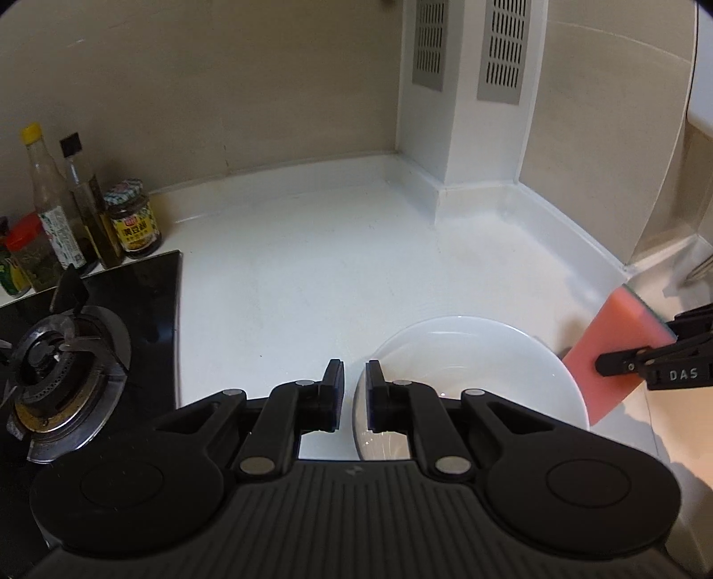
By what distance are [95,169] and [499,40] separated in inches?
23.37

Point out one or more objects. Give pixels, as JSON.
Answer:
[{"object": "black gas stove", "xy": [67, 356]}]

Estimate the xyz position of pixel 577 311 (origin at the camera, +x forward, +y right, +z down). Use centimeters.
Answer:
(34.0, 26.5, 2.4)

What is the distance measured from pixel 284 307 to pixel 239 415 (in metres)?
0.261

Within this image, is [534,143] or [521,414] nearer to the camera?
[521,414]

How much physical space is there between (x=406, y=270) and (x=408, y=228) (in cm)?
9.2

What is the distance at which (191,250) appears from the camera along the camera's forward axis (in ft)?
1.357

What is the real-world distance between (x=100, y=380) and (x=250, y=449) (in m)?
0.283

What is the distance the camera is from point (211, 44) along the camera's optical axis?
32.0 cm

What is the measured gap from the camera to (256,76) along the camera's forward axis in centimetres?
37.7

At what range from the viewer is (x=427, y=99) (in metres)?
0.404

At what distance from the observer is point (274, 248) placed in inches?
16.43

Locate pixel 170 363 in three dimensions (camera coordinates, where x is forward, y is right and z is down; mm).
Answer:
(275, -179, 67)

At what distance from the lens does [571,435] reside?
6.1 cm

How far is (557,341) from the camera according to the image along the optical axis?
309 mm

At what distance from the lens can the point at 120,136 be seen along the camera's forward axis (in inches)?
13.74

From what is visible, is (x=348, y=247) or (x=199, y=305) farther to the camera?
(x=348, y=247)

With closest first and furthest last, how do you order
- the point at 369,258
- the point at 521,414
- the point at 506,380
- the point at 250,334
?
1. the point at 521,414
2. the point at 506,380
3. the point at 250,334
4. the point at 369,258
